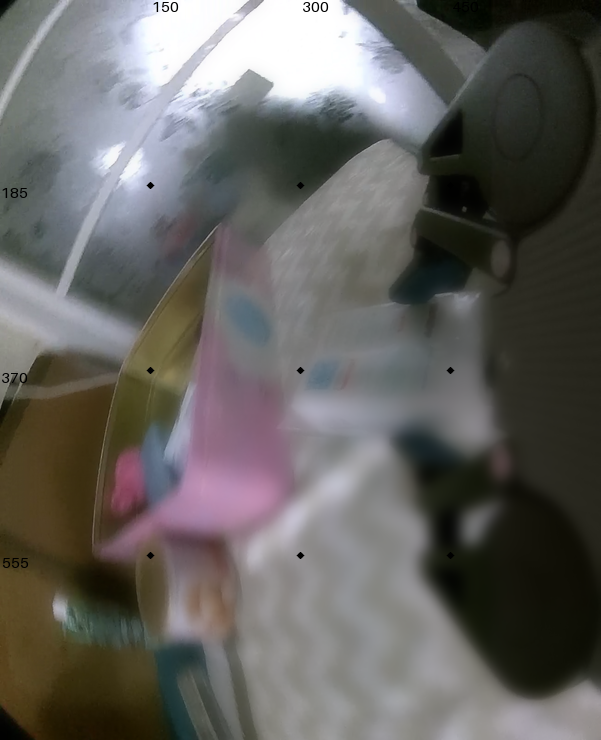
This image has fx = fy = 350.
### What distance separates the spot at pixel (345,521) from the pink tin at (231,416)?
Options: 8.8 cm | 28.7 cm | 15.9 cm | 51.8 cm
8.8 cm

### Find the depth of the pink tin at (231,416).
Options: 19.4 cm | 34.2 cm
19.4 cm

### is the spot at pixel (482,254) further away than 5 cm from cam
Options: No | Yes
Yes

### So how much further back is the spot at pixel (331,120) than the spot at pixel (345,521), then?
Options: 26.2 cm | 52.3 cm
26.2 cm

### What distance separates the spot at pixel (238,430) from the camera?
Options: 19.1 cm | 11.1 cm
19.1 cm

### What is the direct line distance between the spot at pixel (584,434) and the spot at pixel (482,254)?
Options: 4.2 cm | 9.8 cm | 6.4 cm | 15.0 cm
4.2 cm

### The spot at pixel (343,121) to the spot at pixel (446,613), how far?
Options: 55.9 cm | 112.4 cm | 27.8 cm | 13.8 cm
55.9 cm

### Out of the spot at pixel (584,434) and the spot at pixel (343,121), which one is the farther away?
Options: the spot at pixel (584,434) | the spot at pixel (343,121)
the spot at pixel (343,121)

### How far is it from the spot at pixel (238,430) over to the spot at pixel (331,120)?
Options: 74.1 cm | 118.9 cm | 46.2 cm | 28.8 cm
46.2 cm

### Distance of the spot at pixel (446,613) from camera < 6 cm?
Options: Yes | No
No

